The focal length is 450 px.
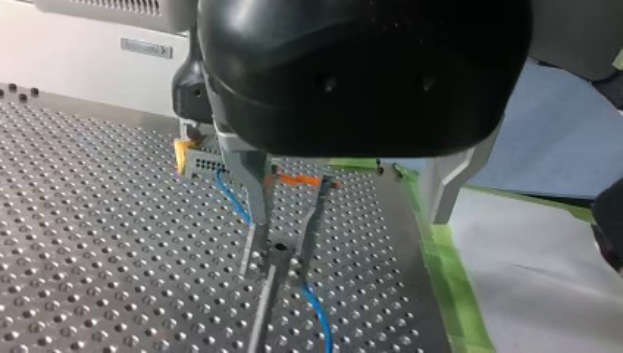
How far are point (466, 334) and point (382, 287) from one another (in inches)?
3.17

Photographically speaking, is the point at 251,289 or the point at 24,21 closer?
the point at 251,289

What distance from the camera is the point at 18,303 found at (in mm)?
307

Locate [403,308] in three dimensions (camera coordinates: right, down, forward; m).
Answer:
(0.076, 0.103, 0.393)

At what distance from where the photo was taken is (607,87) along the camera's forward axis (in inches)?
39.83

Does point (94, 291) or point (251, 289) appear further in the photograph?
point (251, 289)

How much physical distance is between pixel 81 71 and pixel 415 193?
2.869ft

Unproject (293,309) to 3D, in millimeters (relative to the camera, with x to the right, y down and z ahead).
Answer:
(-19, 96, 360)

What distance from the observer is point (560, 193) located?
73.7cm

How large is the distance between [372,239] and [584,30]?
90.4cm

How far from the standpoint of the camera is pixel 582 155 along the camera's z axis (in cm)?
82.0

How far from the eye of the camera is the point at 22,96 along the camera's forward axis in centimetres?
59.7

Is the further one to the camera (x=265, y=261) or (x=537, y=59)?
(x=537, y=59)

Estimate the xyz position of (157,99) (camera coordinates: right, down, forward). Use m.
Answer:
(-0.392, -0.225, 1.106)

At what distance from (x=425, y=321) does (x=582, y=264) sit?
33.3 centimetres

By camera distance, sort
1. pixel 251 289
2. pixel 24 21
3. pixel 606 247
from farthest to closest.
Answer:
pixel 24 21, pixel 606 247, pixel 251 289

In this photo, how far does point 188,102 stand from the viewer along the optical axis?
309 millimetres

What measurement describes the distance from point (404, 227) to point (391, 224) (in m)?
0.016

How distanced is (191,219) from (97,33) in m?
0.800

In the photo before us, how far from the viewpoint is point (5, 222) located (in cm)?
37.4

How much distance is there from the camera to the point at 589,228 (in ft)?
2.248

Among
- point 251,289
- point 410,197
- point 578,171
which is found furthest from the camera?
point 578,171

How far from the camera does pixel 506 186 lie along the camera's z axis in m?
0.734
